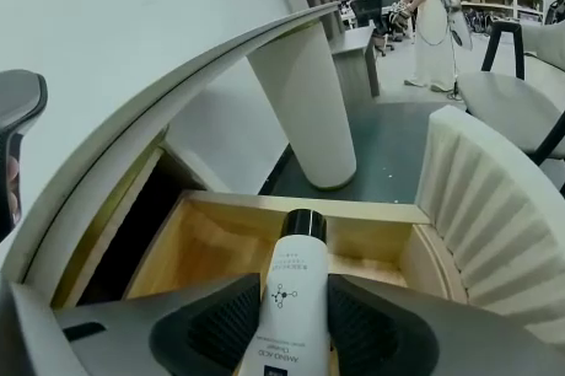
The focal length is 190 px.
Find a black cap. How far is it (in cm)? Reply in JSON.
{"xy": [300, 221], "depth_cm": 11.6}
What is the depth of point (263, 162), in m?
1.038
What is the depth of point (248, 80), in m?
0.868
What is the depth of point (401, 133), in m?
1.020
